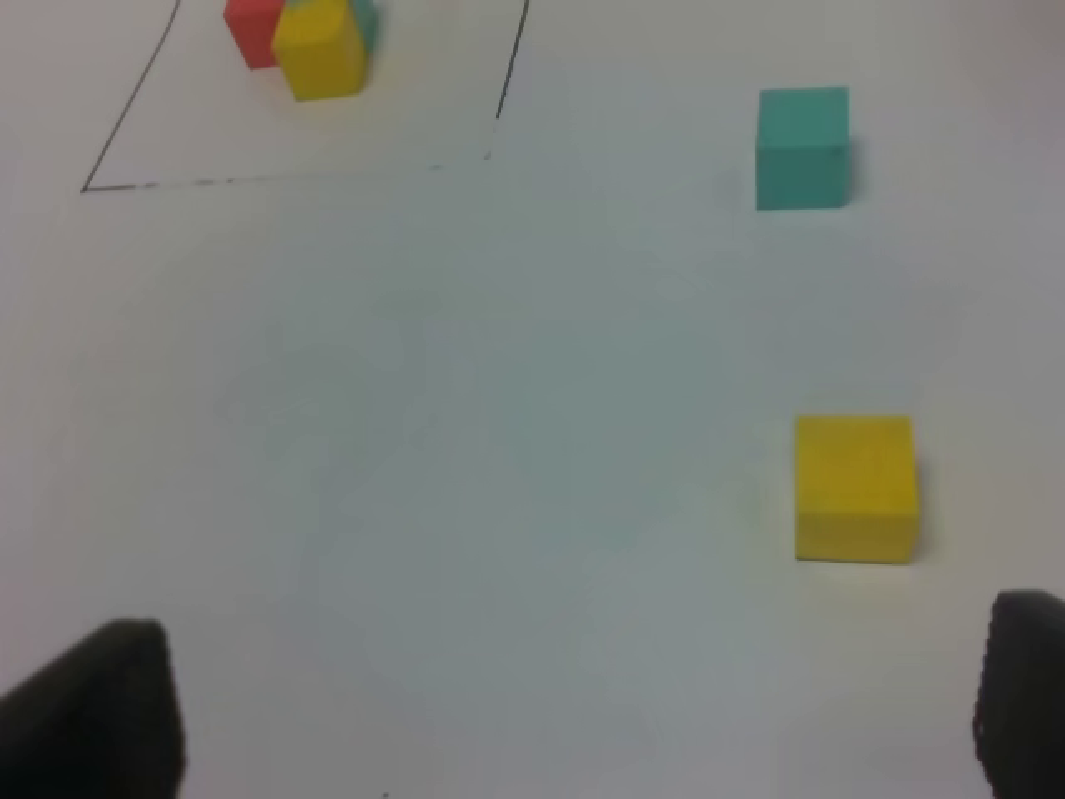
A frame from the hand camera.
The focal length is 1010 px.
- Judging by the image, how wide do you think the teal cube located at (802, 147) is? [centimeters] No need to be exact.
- Around 4 centimetres
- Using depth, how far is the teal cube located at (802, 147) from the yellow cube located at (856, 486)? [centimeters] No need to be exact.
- Around 17 centimetres
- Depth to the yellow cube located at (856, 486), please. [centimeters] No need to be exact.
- Around 34 centimetres
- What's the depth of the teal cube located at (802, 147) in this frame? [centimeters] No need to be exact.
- Around 44 centimetres
